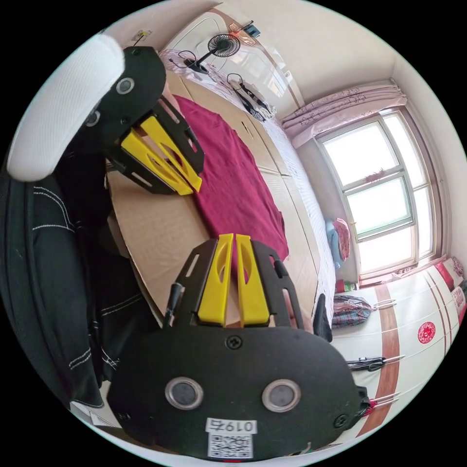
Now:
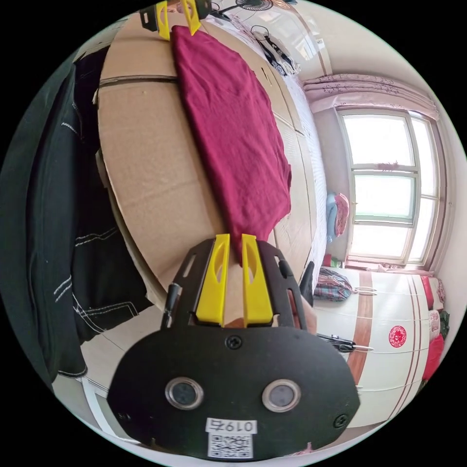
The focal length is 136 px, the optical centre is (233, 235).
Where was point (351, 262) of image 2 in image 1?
[364, 281]
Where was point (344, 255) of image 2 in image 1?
[355, 276]
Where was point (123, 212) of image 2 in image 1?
[147, 286]
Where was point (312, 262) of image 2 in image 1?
[322, 295]
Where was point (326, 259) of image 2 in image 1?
[339, 285]
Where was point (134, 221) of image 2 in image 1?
[157, 292]
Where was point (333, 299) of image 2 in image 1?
[354, 323]
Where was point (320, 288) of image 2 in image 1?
[339, 316]
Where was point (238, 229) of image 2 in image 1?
hidden
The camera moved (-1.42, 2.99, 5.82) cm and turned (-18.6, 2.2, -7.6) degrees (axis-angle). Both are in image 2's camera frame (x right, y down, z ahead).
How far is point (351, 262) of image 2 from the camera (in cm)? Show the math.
In image 1: (364, 281)
Lens distortion: too large to triangulate
Depth by eye ≈ 313.0 cm
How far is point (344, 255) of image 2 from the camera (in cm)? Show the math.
In image 1: (355, 276)
Lens distortion: too large to triangulate
Depth by eye ≈ 312.7 cm
